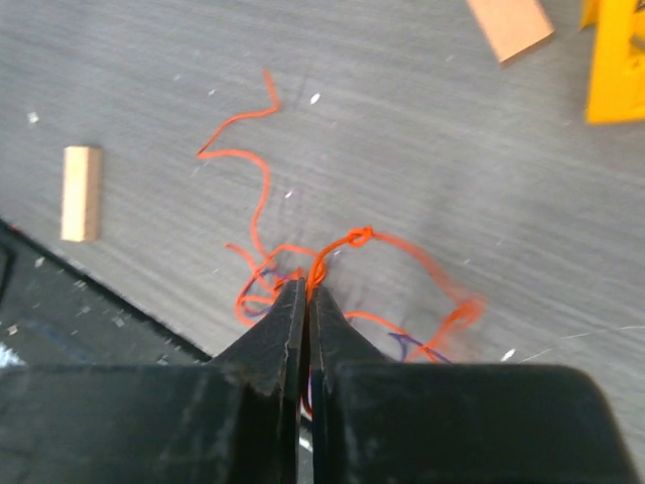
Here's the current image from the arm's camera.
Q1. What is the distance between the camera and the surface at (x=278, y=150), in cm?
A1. 28.4 centimeters

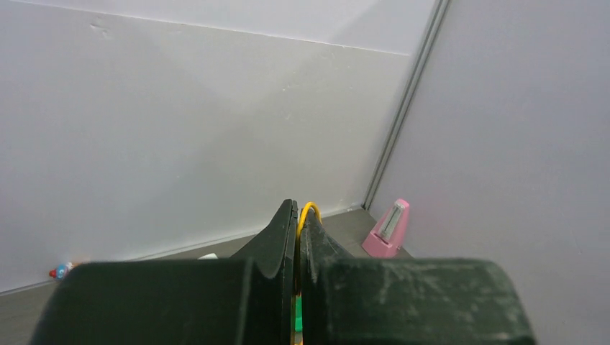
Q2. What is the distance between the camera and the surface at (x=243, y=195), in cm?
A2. 90.0 centimeters

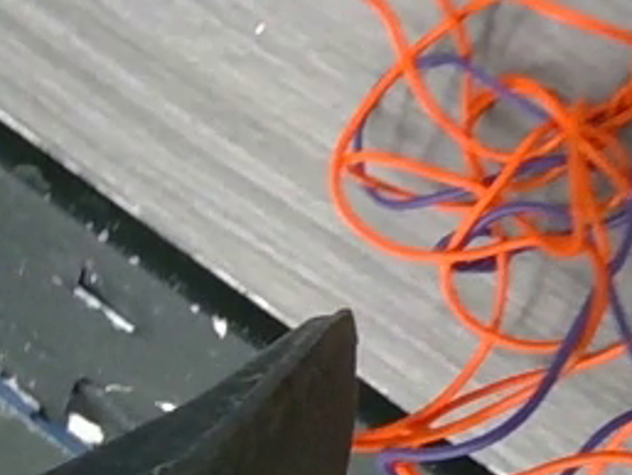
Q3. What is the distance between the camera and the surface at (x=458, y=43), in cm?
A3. 20.4 centimeters

